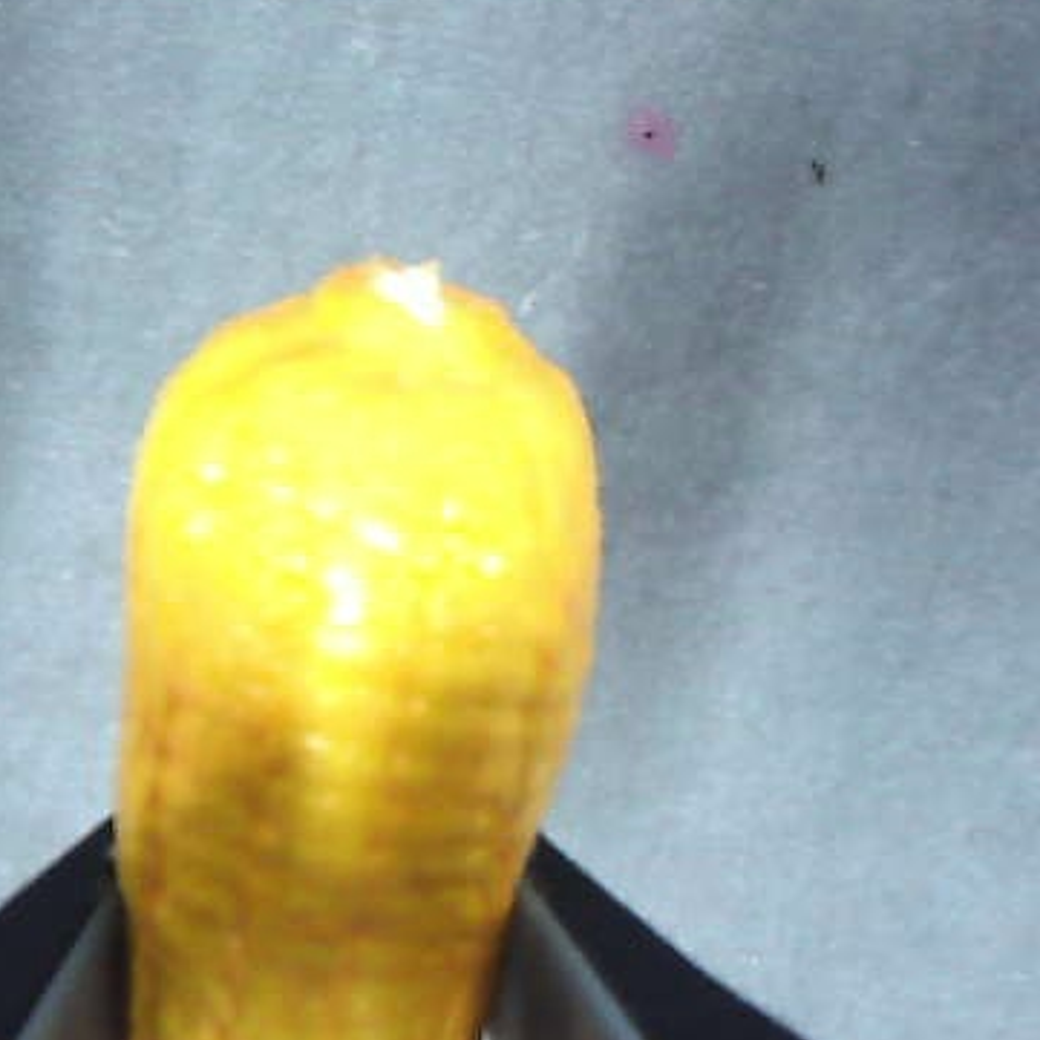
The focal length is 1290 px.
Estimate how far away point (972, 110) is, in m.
0.281
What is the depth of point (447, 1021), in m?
0.107
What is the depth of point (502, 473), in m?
0.097
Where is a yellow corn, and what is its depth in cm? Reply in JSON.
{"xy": [367, 528], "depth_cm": 9.3}
